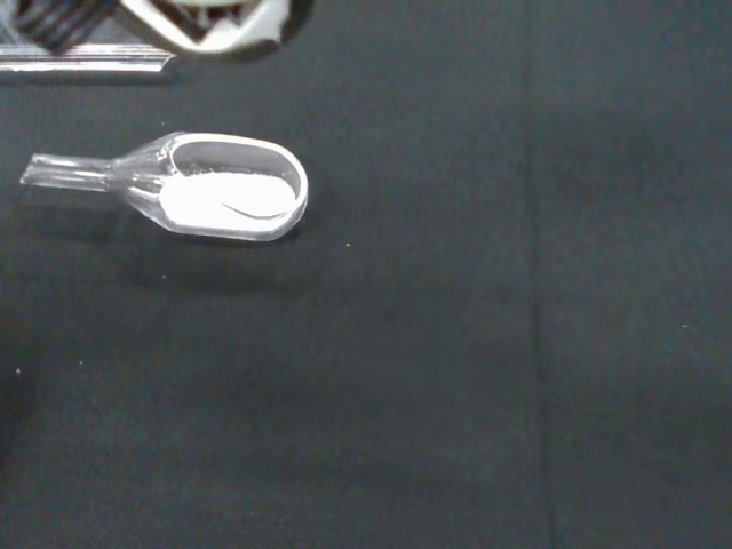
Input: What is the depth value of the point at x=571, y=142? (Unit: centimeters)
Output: 26.9 centimeters
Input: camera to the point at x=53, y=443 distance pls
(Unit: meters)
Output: 0.217 meters
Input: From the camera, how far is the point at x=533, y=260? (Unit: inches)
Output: 9.6 inches
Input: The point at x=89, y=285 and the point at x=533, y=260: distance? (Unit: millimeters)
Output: 155 millimeters
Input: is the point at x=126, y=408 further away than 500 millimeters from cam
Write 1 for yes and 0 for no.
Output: 0
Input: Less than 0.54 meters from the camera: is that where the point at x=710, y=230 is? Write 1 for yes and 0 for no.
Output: 1
